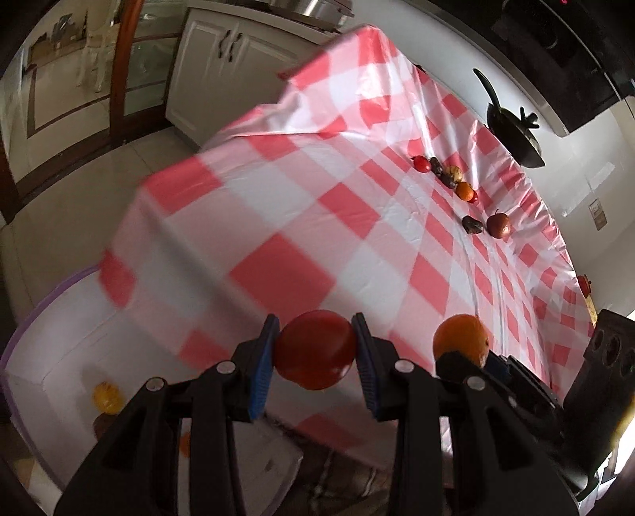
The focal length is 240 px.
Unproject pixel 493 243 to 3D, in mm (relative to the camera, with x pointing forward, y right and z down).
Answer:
(463, 413, -40)

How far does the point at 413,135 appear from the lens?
1.325ft

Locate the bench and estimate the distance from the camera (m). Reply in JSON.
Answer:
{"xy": [246, 222], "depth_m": 0.169}

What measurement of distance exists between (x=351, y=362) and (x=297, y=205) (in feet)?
0.454

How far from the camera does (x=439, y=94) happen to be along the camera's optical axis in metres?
0.422

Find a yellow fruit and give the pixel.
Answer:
(106, 397)

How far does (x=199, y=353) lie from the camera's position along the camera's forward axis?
0.153 m

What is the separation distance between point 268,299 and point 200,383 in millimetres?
80

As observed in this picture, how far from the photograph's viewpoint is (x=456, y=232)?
34.9 centimetres

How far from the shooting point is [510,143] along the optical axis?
55.0cm

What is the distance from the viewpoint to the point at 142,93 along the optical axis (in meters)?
0.840

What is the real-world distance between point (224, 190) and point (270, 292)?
0.288 ft

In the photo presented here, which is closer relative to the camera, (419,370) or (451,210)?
(419,370)

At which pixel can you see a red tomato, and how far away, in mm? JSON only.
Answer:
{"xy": [315, 349], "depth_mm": 98}

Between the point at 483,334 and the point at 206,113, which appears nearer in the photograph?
the point at 483,334

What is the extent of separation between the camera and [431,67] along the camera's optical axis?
0.754 metres

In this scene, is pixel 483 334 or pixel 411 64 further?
pixel 411 64

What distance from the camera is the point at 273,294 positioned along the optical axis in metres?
0.150

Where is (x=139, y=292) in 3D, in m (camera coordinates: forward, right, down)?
(0.143, -0.129, 0.023)

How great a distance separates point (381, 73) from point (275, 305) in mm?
344
